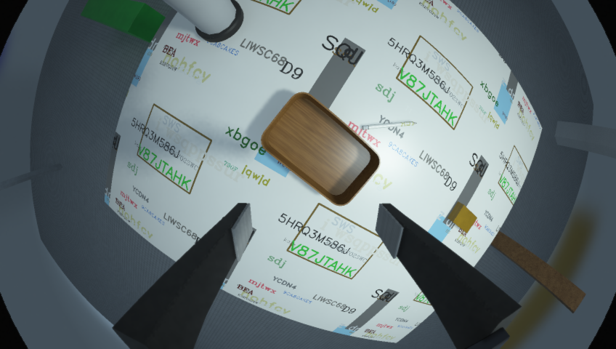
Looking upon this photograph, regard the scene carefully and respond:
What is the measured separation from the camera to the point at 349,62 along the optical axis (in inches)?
11.87

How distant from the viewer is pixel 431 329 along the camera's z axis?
1632 mm

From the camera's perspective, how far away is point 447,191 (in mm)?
356

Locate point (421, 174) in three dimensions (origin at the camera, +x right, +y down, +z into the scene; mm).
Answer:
(215, 1, 347)

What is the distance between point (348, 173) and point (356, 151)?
39 millimetres

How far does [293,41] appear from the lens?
292 mm

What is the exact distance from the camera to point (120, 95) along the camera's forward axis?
102.0 cm

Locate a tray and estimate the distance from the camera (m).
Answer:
(320, 149), 0.331 m

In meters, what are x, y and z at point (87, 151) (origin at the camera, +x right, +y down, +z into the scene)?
(-2.051, -0.213, 1.100)

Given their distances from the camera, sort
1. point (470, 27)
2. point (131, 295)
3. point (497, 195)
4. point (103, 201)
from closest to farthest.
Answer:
point (470, 27) < point (497, 195) < point (103, 201) < point (131, 295)

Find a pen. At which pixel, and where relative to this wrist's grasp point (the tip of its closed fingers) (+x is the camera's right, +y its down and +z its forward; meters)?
[388,125], offset (0.129, -0.113, 0.178)

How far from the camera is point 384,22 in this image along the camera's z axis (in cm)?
28.2

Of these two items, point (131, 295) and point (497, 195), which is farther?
point (131, 295)

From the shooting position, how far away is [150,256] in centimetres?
132.5

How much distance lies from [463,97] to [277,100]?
368 mm

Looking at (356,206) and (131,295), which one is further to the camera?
(131,295)

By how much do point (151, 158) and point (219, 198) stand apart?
0.173m

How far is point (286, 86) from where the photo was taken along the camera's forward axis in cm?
30.9

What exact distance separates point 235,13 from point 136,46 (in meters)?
1.523

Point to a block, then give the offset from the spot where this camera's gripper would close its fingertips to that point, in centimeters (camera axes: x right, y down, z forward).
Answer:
(462, 217), offset (32.6, 6.0, 20.5)
